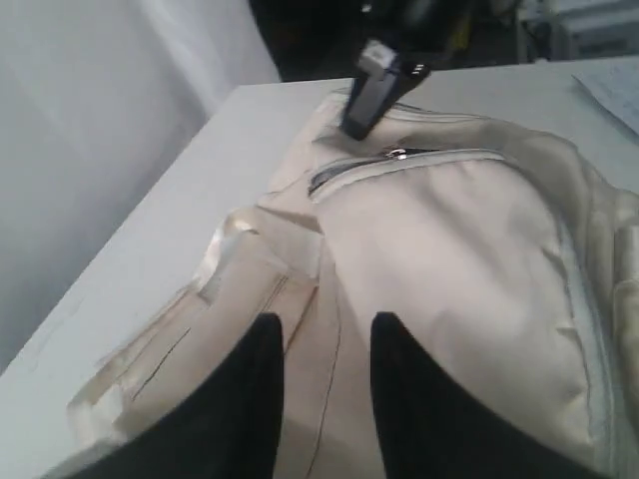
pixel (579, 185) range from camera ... 26 cm.
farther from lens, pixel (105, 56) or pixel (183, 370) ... Pixel (105, 56).
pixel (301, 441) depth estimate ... 35 cm.
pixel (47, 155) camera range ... 63 cm.
